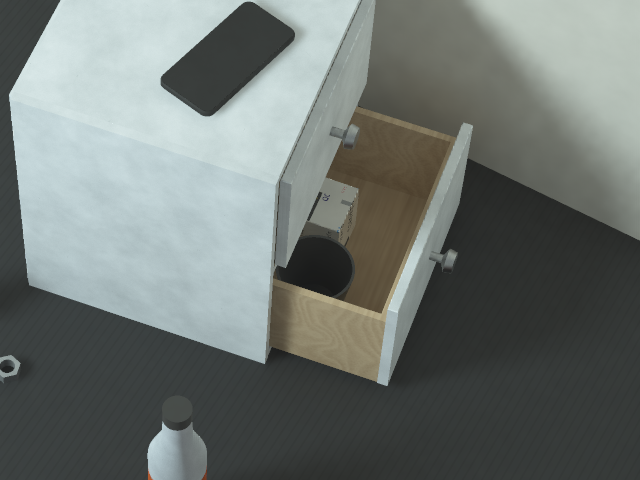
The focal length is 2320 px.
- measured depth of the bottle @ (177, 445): 7.5 feet.
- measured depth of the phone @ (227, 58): 7.7 feet.
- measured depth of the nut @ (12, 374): 8.3 feet.
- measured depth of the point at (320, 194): 8.5 feet.
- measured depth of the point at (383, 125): 8.5 feet.
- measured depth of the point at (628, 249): 8.8 feet.
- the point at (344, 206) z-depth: 8.5 feet.
